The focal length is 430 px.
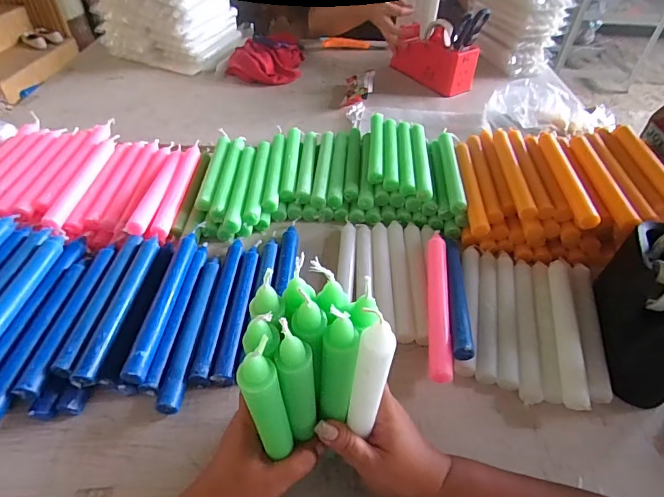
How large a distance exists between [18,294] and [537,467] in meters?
0.55

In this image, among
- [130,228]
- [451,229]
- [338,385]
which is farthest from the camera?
[451,229]

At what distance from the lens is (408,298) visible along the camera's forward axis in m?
0.52

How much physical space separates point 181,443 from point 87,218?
0.34 m

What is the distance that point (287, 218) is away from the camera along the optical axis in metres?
0.64

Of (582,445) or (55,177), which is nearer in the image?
(582,445)

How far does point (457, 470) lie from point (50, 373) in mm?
385

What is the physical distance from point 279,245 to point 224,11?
2.596 feet

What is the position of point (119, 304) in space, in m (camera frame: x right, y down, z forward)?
(-0.233, 0.062, 0.473)

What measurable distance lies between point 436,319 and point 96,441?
35.8cm

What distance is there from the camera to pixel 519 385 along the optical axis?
44.2cm

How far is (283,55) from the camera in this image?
1.02 meters

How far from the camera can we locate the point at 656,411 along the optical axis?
16.99 inches

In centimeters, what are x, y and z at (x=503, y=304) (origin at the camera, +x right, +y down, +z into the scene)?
(20.3, 6.7, 51.2)

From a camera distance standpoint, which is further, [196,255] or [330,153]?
[330,153]

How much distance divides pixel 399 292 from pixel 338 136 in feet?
1.18

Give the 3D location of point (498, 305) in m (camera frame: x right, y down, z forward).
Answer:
(0.197, 0.068, 0.511)

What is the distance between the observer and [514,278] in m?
0.55

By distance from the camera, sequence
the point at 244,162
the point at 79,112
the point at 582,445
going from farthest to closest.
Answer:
the point at 79,112
the point at 244,162
the point at 582,445

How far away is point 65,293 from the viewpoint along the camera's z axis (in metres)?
0.48

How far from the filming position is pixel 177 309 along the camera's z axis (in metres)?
0.49

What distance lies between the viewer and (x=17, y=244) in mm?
509

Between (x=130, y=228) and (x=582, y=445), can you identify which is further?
(x=130, y=228)
